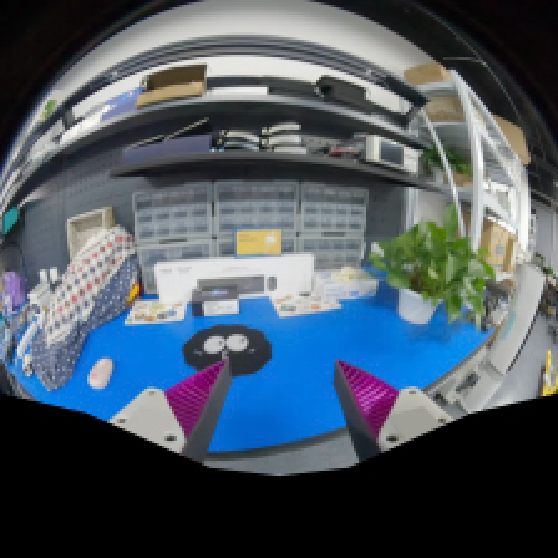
depth at the blue table mat seen at x=287, y=349: 0.504 meters
camera depth of the spot at pixel x=138, y=138: 0.601 meters
depth at the spot at pixel x=170, y=364: 0.427 meters
the potted green plant seen at x=429, y=262 depth (from camera): 0.497 meters
the spot at pixel x=262, y=367 distance from lens: 0.449 meters
range the potted green plant seen at x=429, y=262 to the spot at pixel x=262, y=367: 0.513 meters
